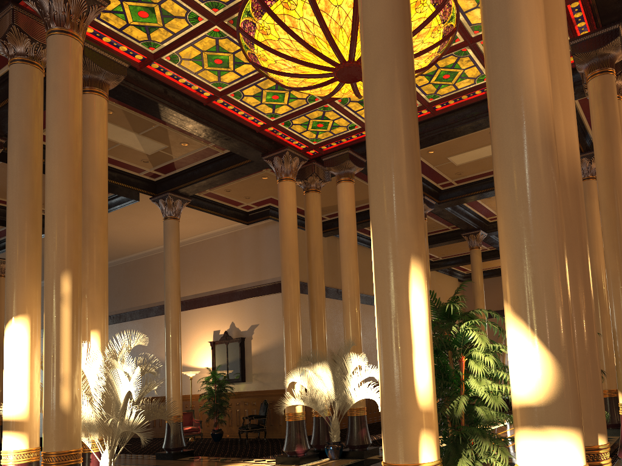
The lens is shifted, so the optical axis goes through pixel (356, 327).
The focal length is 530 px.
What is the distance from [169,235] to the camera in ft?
39.1

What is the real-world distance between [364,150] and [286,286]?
3211 mm

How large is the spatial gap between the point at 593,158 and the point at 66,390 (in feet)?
34.6

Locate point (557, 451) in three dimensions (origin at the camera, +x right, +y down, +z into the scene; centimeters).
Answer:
(104, 63, 266)

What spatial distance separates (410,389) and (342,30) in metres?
5.23

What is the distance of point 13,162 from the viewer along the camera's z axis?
19.6ft

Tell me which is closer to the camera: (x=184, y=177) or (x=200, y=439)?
(x=184, y=177)

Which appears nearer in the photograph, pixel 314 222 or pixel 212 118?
pixel 212 118

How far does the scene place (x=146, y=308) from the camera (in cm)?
1786

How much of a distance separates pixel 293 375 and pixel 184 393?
834 centimetres

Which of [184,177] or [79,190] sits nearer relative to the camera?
[79,190]

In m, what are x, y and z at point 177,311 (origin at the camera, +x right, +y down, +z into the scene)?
(-3.93, -0.34, 11.80)

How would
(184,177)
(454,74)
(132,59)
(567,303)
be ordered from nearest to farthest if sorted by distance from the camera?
(567,303)
(132,59)
(454,74)
(184,177)

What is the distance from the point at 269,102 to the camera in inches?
350

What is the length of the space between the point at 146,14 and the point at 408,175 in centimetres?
540

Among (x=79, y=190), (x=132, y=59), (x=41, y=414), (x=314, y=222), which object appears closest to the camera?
(x=79, y=190)

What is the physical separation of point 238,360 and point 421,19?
1081 centimetres

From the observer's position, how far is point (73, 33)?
574cm

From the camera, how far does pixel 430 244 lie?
18.1 meters

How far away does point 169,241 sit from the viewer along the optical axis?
11893 millimetres

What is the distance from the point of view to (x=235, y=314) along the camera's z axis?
1563cm

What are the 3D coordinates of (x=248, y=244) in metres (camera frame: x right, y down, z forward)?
(-3.08, -2.41, 15.50)

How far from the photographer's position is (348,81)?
24.0 ft
